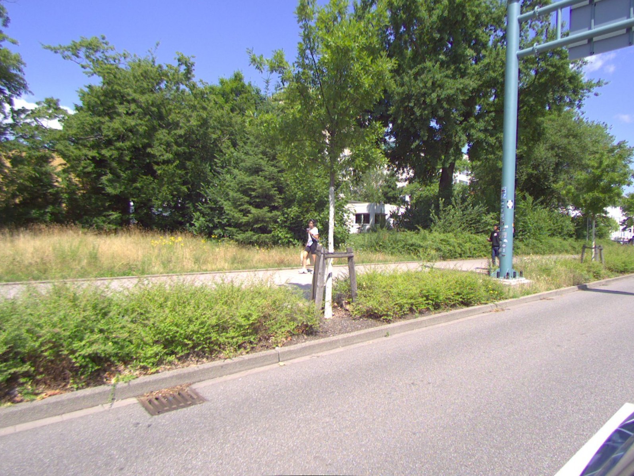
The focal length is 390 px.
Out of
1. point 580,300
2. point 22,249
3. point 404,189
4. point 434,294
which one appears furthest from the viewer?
point 404,189

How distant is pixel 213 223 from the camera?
20.5 m

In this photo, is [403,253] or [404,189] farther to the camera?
[404,189]

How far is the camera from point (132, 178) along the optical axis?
20283 millimetres

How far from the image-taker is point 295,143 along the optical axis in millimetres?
6795

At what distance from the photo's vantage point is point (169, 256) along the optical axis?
37.3ft

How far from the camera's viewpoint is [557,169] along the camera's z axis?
3101 cm

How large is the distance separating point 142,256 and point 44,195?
11.9m

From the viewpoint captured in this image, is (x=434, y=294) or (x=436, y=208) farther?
(x=436, y=208)

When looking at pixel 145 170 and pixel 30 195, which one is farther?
pixel 145 170

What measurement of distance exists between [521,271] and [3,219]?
21689 millimetres

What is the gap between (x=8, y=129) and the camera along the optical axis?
18.7 meters

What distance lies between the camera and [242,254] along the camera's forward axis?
13.9 m

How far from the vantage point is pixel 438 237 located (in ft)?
63.5

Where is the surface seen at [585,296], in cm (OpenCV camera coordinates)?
(680, 141, 1004)

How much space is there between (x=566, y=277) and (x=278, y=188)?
11815mm

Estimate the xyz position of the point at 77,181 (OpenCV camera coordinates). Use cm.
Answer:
(-1281, -293, 2090)

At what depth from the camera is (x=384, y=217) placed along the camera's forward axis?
39.9 meters

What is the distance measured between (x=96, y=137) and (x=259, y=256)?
453 inches

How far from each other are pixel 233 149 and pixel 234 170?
191 inches

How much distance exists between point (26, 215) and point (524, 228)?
91.0 ft

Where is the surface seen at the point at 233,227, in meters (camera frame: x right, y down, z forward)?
(-4.50, -0.58, 21.20)

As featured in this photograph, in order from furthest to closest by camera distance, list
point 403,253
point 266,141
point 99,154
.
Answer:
1. point 99,154
2. point 403,253
3. point 266,141
